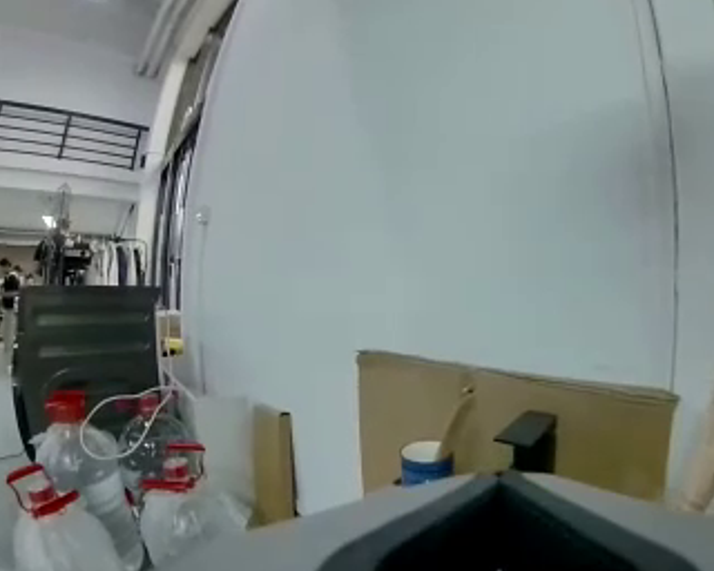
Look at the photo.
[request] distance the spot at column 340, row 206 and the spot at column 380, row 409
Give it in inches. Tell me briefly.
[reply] roughly 19.6 inches
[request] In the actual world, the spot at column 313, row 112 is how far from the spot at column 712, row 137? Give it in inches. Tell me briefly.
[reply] I'd say 40.6 inches.
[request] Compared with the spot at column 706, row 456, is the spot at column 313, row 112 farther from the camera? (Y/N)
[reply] Y.
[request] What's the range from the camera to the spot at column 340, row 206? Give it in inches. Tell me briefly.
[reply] 34.4 inches, roughly.
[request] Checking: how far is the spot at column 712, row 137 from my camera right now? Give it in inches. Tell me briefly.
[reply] Close to 9.7 inches.
